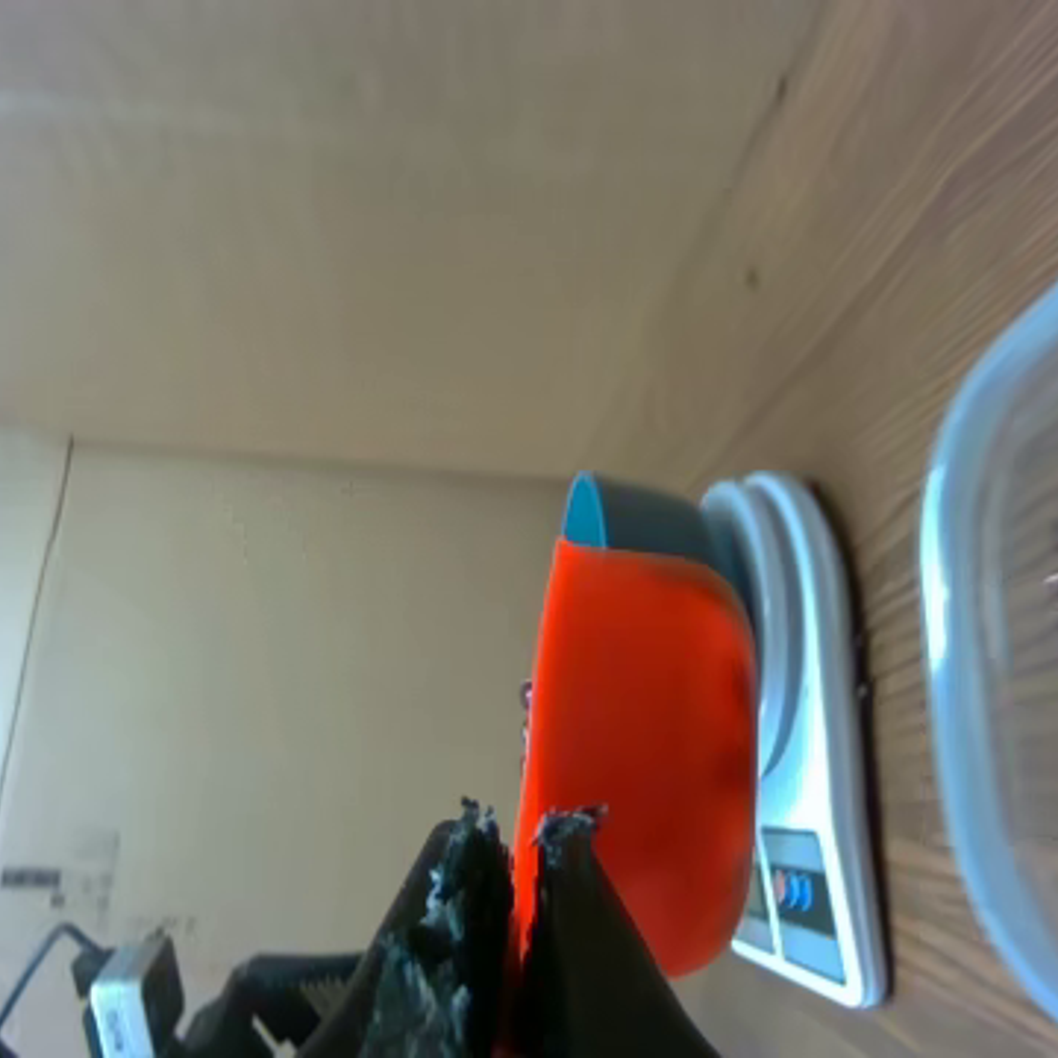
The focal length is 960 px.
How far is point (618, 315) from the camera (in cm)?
78.9
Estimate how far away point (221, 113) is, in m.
0.554
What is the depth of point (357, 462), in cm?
123.7
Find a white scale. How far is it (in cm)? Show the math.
Location: (809, 936)
Edge pixels: (772, 473), (812, 988)
Span in pixels = sqrt((812 - 772)^2 + (988 - 473)^2) = 517 px
Actual span: about 21.3 cm
Distance = focal length * actual span / span in pixels = 960 * 21.3 / 517 = 39.6 cm
